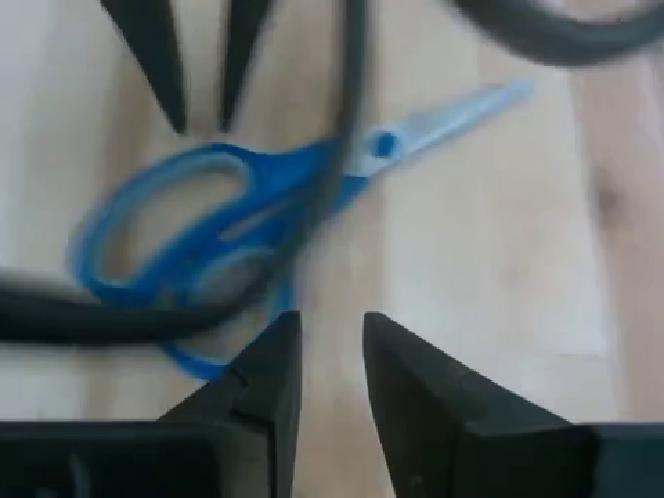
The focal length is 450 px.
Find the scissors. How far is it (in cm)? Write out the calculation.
Pixel: (192, 263)
Edges: (87, 288), (322, 139)
Size in pixels = √((322 - 87)² + (288 - 139)²) = 278 px
Actual size ≈ 9.9 cm
Distance = focal length × actual size / size in pixels = 450 × 9.9 / 278 = 16.0 cm
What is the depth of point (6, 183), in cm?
15.4
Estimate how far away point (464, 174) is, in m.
0.178
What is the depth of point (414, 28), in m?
0.195
